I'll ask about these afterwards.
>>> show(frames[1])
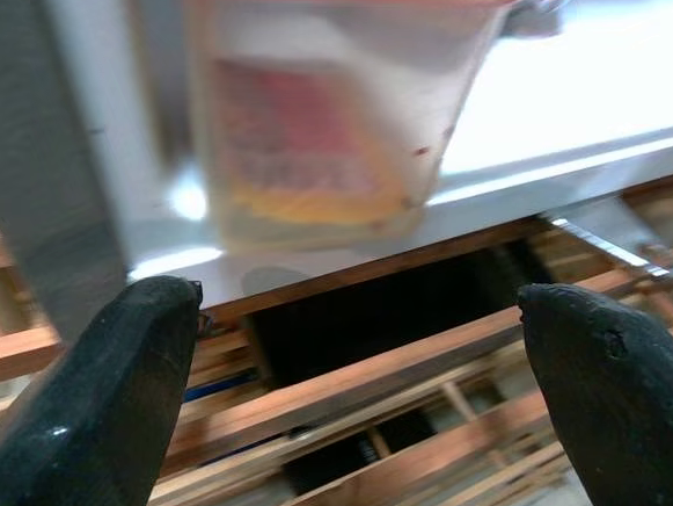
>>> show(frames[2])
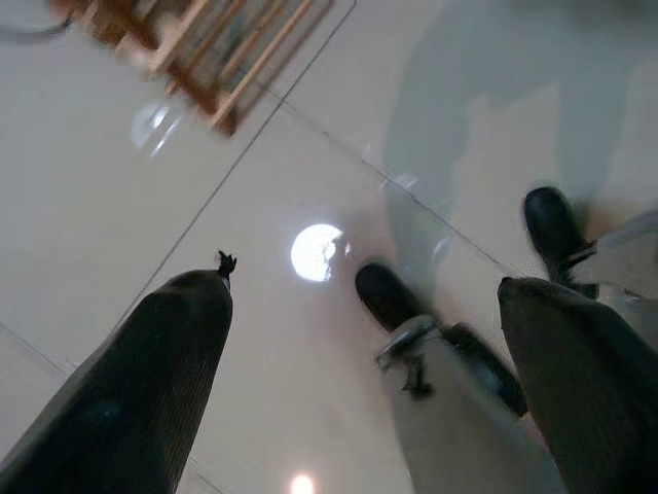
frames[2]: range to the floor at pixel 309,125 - 67.4 centimetres
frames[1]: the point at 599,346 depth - 7.3 centimetres
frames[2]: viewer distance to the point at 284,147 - 67.9 centimetres
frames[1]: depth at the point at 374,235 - 14.5 centimetres
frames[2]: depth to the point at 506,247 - 67.4 centimetres
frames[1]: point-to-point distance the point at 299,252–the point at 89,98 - 6.9 centimetres
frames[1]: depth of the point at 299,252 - 13.6 centimetres
